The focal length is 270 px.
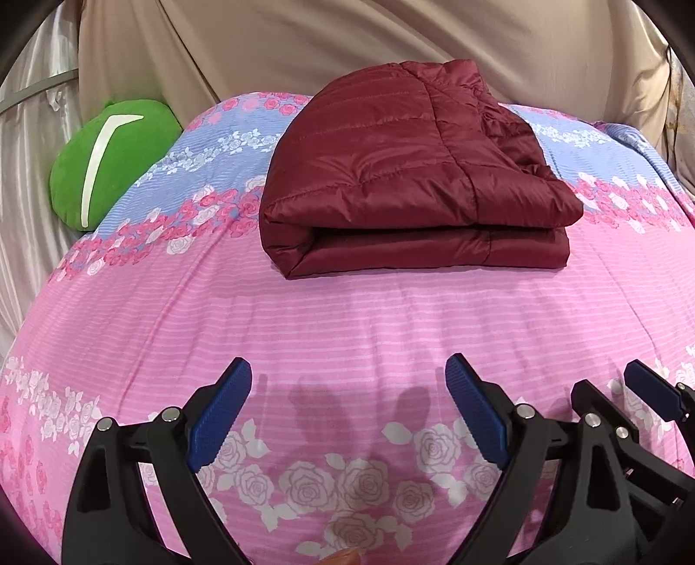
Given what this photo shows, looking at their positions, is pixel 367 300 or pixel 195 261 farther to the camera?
pixel 195 261

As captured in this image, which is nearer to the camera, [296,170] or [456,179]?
[456,179]

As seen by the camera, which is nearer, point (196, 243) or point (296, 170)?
point (296, 170)

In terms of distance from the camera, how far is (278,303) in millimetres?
178

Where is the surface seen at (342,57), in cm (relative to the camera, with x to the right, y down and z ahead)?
(-1.0, -44.4, 38.1)

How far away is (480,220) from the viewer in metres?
0.15

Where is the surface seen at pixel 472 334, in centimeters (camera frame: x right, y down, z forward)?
(7.3, 2.8, 14.4)

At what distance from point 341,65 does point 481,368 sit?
55.6cm

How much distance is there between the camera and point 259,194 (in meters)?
0.29

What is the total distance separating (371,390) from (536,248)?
0.488ft

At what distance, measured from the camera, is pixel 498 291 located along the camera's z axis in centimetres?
16.3

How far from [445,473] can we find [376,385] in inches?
2.26

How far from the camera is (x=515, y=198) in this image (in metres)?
0.14

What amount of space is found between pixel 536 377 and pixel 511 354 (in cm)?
2.2

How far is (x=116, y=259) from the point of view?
0.851ft

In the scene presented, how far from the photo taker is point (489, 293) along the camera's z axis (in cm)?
16.3

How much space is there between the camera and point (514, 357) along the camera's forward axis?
0.13 m

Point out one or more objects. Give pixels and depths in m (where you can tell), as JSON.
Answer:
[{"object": "beige draped sheet", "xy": [348, 44]}, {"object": "dark red quilted puffer jacket", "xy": [413, 174], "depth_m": 0.150}]
